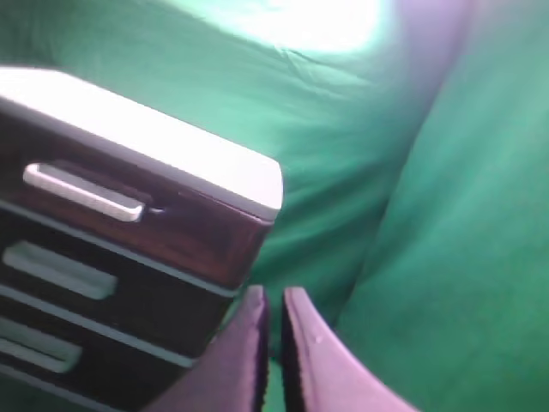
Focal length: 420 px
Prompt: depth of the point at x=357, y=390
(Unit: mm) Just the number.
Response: 70

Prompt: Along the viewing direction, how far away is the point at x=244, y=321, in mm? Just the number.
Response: 94

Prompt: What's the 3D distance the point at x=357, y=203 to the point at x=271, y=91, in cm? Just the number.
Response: 15.2

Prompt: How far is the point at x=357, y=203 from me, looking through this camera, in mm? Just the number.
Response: 460

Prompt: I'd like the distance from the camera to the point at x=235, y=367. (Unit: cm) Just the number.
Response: 7.6

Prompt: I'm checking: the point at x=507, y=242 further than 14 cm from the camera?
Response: yes

